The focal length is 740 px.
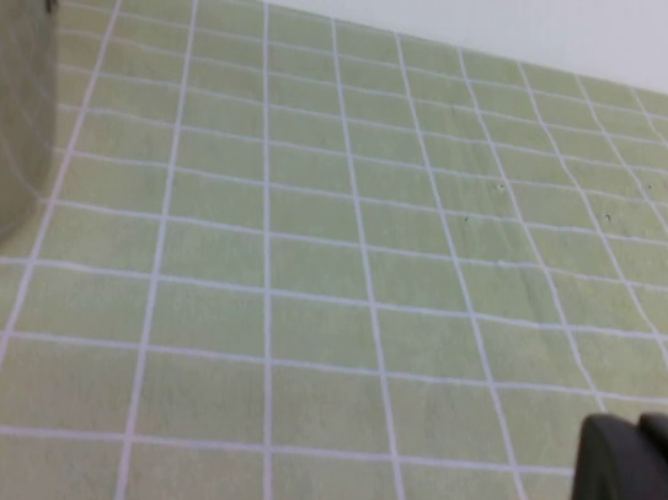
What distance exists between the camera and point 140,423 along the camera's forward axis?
27.2 centimetres

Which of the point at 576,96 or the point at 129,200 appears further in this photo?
the point at 576,96

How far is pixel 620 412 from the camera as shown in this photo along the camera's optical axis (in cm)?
34.5

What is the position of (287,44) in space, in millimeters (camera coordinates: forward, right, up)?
(526, -33, 143)

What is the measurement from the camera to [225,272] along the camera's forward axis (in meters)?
0.342

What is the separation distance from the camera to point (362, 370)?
0.320m

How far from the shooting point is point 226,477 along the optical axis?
0.265m

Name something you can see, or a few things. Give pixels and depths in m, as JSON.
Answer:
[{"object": "pale green cloth", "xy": [314, 267], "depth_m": 0.361}]

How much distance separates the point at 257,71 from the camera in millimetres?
487

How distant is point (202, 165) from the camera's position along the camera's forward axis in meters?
0.397

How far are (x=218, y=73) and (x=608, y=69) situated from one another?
0.343 meters

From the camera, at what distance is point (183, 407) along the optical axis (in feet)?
0.925

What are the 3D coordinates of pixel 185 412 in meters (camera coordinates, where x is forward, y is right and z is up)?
(0.280, -0.056, -0.061)

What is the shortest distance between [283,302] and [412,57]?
0.972 feet

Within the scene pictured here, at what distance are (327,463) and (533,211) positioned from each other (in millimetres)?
235

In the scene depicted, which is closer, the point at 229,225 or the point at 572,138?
the point at 229,225

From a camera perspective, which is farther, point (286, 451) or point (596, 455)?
point (286, 451)

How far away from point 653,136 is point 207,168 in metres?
0.364
